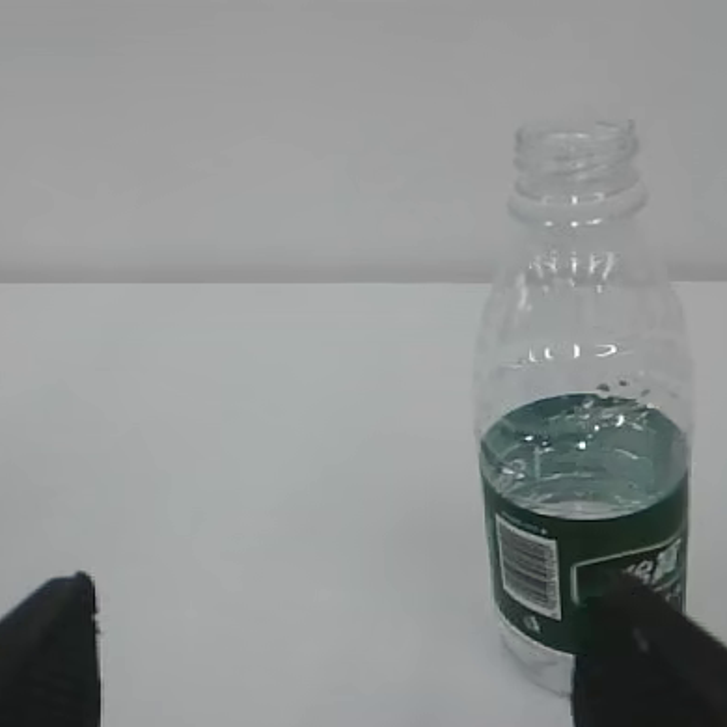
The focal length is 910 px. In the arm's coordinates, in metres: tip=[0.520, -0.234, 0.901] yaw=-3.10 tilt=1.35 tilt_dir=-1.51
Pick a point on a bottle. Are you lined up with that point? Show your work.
Bottle: at (588, 448)
Going straight down, the gripper lands: below the picture
Gap right in the picture ~ 0.066 m
Gap up in the picture ~ 0.107 m
Picture right, in the arm's axes = (cos(yaw), sin(yaw)) = (cos(-3.10), sin(-3.10)) = (-0.999, -0.042)
Picture up, in the arm's axes = (-sin(yaw), cos(yaw)) = (0.042, -0.999)
Move = gap right * picture right + gap up * picture up = 0.066 * (-0.999, -0.042) + 0.107 * (0.042, -0.999) = (-0.061, -0.110) m
New position = tip + move = (0.520, -0.234) + (-0.061, -0.110) = (0.459, -0.344) m
Distance to move = sqrt((-0.061)**2 + (-0.110)**2) = 0.126 m
Lined up (within 0.02 m)? 0.126 >= 0.02, so no
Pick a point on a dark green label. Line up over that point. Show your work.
Dark green label: at (588, 560)
Going straight down, the gripper lands: below the picture
Gap right in the picture ~ 0.065 m
Gap up in the picture ~ 0.097 m
Picture right, in the arm's axes = (cos(yaw), sin(yaw)) = (cos(-3.10), sin(-3.10)) = (-0.999, -0.042)
Picture up, in the arm's axes = (-sin(yaw), cos(yaw)) = (0.042, -0.999)
Move = gap right * picture right + gap up * picture up = 0.065 * (-0.999, -0.042) + 0.097 * (0.042, -0.999) = (-0.061, -0.100) m
New position = tip + move = (0.520, -0.234) + (-0.061, -0.100) = (0.459, -0.334) m
Distance to move = sqrt((-0.061)**2 + (-0.100)**2) = 0.117 m
Already lined up (within 0.02 m)? 0.117 >= 0.02, so no
